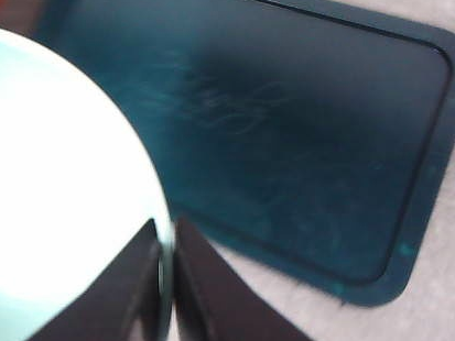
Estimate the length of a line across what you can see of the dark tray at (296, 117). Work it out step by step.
Actual size ≈ 24.2 cm
Edge pixels: (60, 53), (440, 180)
Size in pixels = √((440 − 60)² + (180 − 53)²) = 401 px
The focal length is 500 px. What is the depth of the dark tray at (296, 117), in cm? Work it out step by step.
Distance from the camera = focal length × actual size ÷ size in pixels = 500 × 24.2 ÷ 401 = 30.2 cm
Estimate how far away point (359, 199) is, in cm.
27.4
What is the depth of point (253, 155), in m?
0.293
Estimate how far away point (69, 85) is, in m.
0.129
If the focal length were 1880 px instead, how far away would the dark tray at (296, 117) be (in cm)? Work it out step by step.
Distance from the camera = focal length × actual size ÷ size in pixels = 1880 × 24.2 ÷ 401 = 113.5 cm
